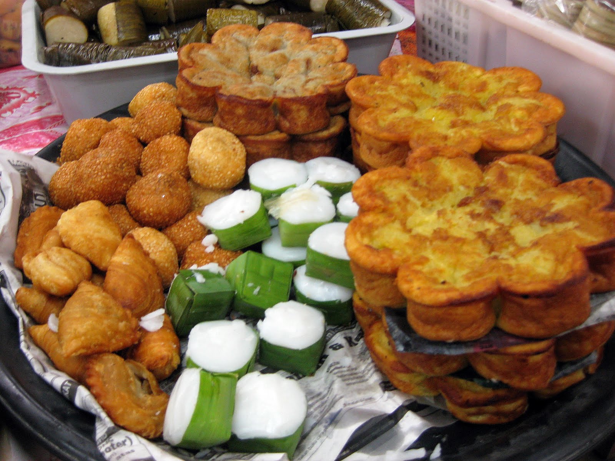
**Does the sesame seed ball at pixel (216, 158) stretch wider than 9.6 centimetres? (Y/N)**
N.

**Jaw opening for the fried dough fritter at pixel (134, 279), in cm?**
4.7 centimetres.

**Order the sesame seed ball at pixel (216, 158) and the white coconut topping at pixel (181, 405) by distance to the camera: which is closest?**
The white coconut topping.

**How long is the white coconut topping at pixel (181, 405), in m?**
0.042 metres.

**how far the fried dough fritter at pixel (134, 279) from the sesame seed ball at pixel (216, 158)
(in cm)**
10.6 centimetres.

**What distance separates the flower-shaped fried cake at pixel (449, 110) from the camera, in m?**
0.469 metres.

